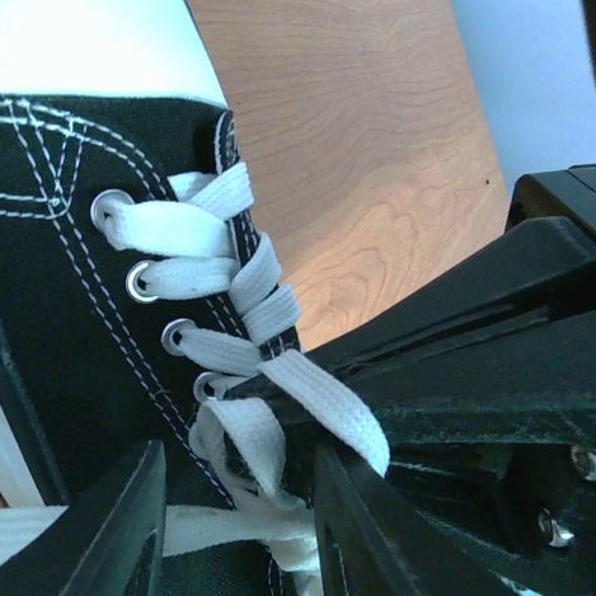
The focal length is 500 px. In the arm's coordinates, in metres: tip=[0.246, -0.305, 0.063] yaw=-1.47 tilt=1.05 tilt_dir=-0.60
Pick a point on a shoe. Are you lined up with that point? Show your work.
Shoe: at (83, 272)
Where the gripper would land, going straight down: (86, 464)
Offset right in the image ≈ -0.025 m
Offset up in the image ≈ 0.040 m
Image right, in the arm's axes = (cos(yaw), sin(yaw)) = (cos(-1.47), sin(-1.47)) = (0.101, -0.995)
Image up, in the arm's axes = (-sin(yaw), cos(yaw)) = (0.995, 0.101)
Move = offset right · image right + offset up · image up = -0.025 · (0.101, -0.995) + 0.040 · (0.995, 0.101) = (0.037, 0.029) m
Target = tip + move = (0.246, -0.305) + (0.037, 0.029) = (0.283, -0.276) m
Length of the move = √(0.037² + 0.029²) = 0.047 m
Lined up (within 0.02 m)? 0.047 ≥ 0.02, so no
